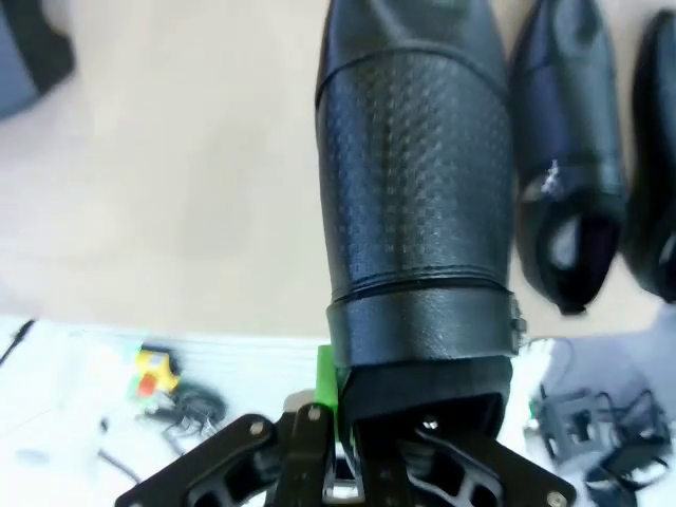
depth at pixel <440, 134>: 11.4 centimeters
pixel <67, 385> camera depth: 70.6 centimeters
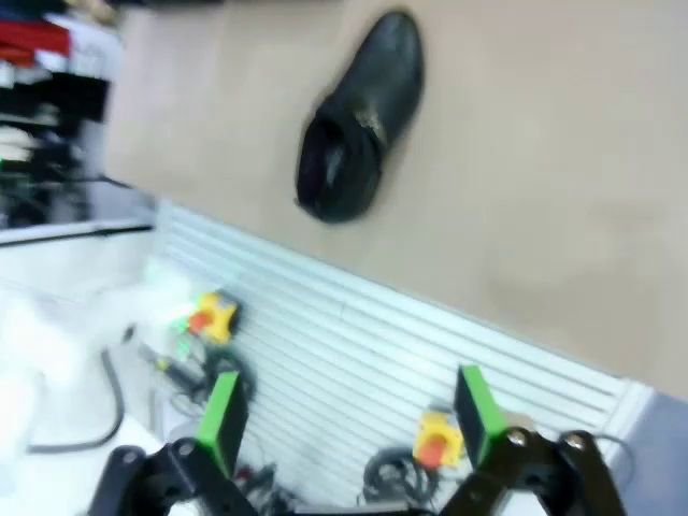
depth at pixel <283, 325>: 74.1 centimeters
pixel <270, 273> camera depth: 73.5 centimeters
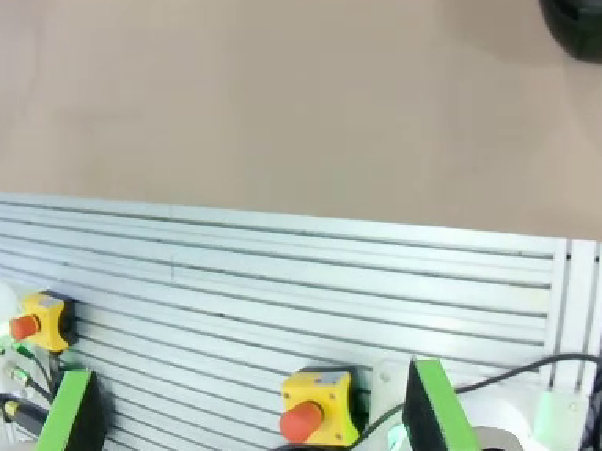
depth at pixel <418, 230>: 58.4 centimeters
pixel <448, 239> camera depth: 57.3 centimeters
